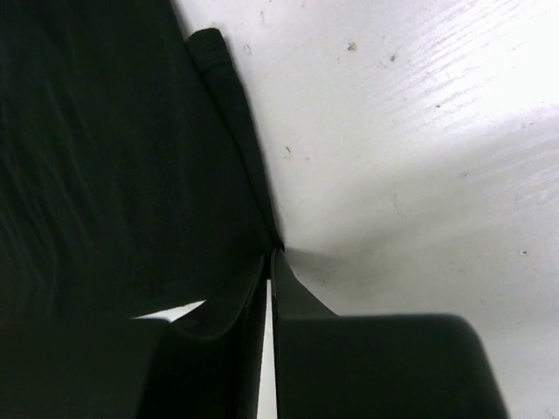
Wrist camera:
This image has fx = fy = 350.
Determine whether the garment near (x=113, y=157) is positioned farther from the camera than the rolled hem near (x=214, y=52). yes
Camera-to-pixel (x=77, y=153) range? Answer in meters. about 0.220 m
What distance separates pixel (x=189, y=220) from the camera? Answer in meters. about 0.174 m
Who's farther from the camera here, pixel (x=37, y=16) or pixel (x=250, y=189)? pixel (x=37, y=16)
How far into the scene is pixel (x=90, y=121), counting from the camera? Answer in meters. about 0.205 m
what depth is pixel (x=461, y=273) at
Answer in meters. about 0.112 m
